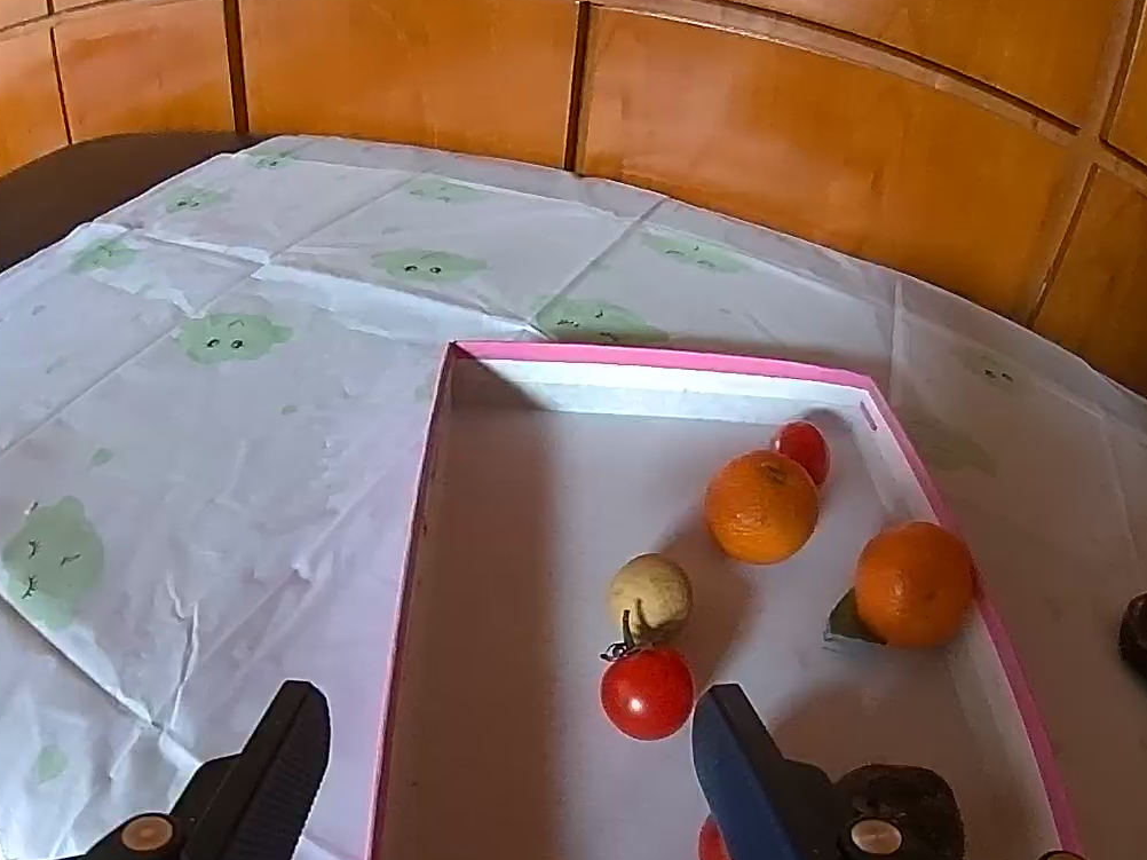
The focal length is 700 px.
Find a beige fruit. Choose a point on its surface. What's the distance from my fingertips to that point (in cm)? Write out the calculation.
Where the fingertips would meet: pixel (506, 688), depth ~ 13.1 cm
Beige fruit: pixel (650, 589), depth ~ 19.8 cm
Ahead = object depth - fingertip depth = 19.8 - 13.1 = 6.7 cm
Right of the fingertips ~ 4.1 cm
Down from the fingertips ~ -1.1 cm
Total distance = sqrt(ahead**2 + right**2 + down**2) = sqrt(6.7**2 + 4.1**2 + (-1.1)**2) = 7.9 cm
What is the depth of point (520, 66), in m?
0.486
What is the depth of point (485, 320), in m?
0.339
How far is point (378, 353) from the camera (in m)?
0.322
